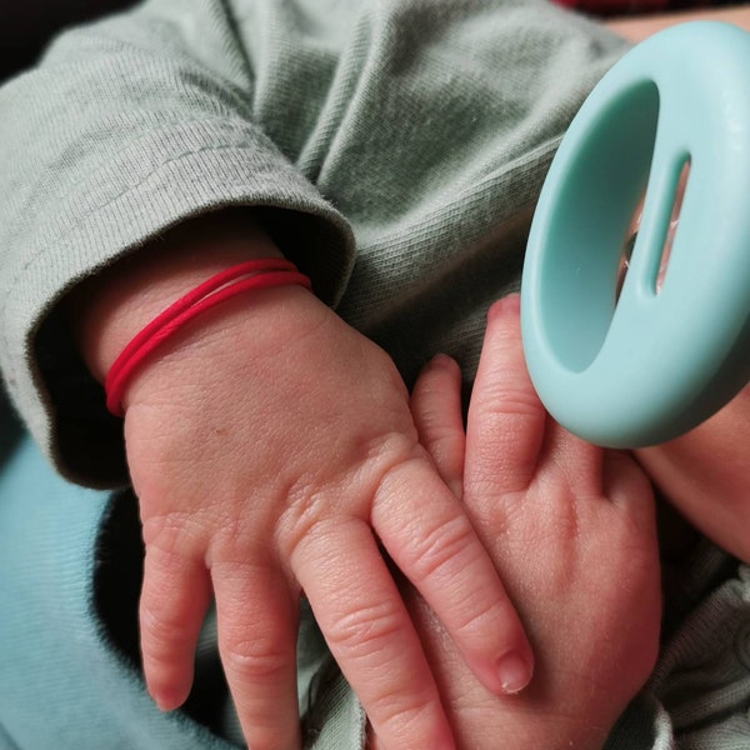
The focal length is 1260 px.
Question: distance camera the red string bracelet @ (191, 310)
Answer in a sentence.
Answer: The red string bracelet @ (191, 310) has a depth from the camera of 18.1 centimeters.

